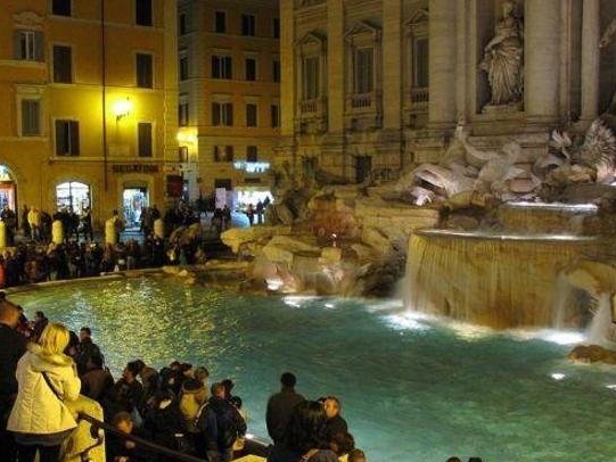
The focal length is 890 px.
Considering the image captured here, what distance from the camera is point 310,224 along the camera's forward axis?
21.9 meters

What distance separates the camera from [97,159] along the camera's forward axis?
35.8 metres

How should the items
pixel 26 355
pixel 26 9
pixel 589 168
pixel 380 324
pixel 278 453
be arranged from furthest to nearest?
pixel 26 9 > pixel 589 168 > pixel 380 324 > pixel 26 355 > pixel 278 453

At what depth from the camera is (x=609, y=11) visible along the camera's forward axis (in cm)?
2161

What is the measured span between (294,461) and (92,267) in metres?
19.5

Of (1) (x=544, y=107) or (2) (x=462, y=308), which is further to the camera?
(1) (x=544, y=107)

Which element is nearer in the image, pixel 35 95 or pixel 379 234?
pixel 379 234

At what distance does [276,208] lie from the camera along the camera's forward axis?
1030 inches

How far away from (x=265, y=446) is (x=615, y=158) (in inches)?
548

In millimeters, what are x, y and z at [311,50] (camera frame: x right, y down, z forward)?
(115, -6149, 30464)

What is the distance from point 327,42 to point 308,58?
142 cm

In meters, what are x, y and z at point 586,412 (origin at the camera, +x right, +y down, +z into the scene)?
(3.22, 2.10, 10.28)

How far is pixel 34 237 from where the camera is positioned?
28.1 metres

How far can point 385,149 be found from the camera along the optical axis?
88.9 feet

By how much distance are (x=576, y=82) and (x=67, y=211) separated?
18.4 m

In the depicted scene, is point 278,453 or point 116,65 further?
point 116,65

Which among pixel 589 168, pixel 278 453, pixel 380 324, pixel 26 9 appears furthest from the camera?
pixel 26 9

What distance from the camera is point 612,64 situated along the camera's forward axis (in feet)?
71.1

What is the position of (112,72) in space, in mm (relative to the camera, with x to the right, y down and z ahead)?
(-8006, -6490, 36439)

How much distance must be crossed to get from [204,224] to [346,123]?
9.92m

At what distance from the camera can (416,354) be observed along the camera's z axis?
44.2 ft

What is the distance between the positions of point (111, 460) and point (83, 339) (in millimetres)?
3780

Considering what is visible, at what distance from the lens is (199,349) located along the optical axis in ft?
46.5
